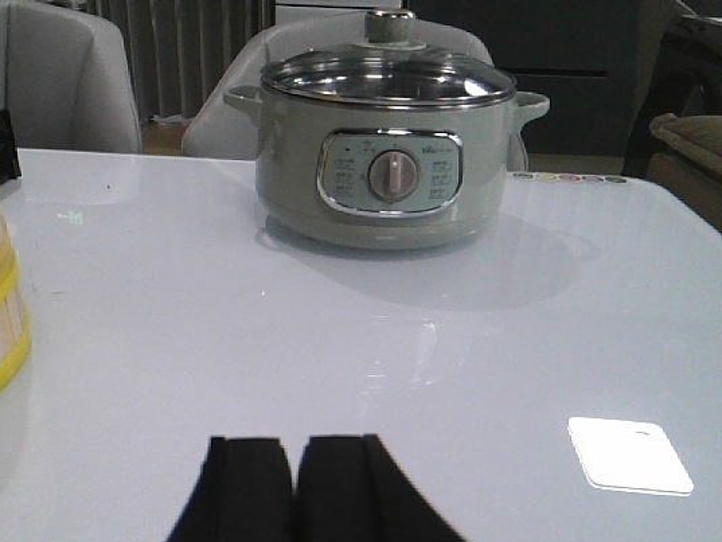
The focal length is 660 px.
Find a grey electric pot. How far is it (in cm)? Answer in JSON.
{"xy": [386, 131], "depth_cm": 53.2}
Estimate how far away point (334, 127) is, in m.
0.54
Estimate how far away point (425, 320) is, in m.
0.51
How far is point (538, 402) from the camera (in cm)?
41.7
